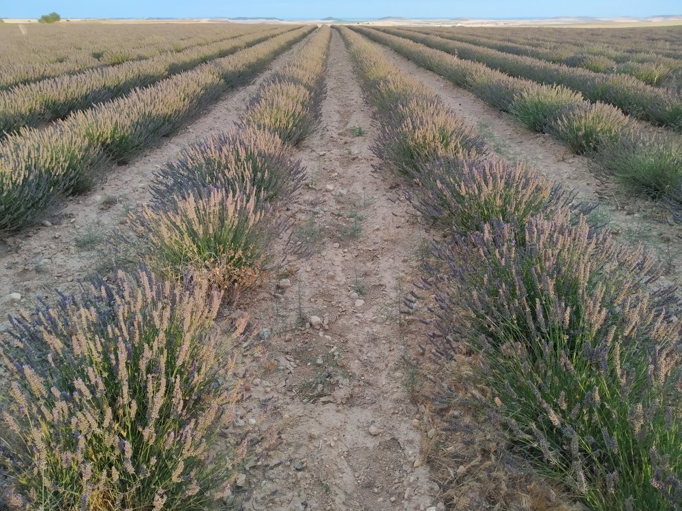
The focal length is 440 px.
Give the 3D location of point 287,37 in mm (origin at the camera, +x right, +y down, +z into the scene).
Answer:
(-3613, -14705, 29531)

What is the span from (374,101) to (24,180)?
6.25 meters

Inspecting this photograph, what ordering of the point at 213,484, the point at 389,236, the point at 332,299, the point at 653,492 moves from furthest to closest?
the point at 389,236
the point at 332,299
the point at 213,484
the point at 653,492

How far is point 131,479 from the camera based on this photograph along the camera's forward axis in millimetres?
1463

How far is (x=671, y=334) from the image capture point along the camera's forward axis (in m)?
1.81

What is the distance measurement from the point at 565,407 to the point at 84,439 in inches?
64.7

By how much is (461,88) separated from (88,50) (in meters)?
13.4

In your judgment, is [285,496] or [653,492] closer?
[653,492]

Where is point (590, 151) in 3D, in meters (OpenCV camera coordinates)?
(3.32, -1.38, 5.82)

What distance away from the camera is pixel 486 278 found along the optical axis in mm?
2219

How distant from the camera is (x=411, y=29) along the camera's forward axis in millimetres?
45594

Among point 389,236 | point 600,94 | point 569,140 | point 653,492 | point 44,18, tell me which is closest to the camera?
point 653,492

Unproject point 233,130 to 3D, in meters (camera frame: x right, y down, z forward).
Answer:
(-1.26, -1.46, 5.12)

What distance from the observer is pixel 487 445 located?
6.43 ft

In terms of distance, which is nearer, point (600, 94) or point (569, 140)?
point (569, 140)

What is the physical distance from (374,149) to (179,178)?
2739 mm

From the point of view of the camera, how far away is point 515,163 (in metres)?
5.96

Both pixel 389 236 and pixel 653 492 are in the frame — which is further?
pixel 389 236

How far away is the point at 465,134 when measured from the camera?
547 cm

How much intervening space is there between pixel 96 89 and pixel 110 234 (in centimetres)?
613

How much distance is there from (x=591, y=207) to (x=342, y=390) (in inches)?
92.7

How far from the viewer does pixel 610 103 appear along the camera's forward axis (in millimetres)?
7695

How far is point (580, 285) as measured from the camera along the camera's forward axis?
211 centimetres
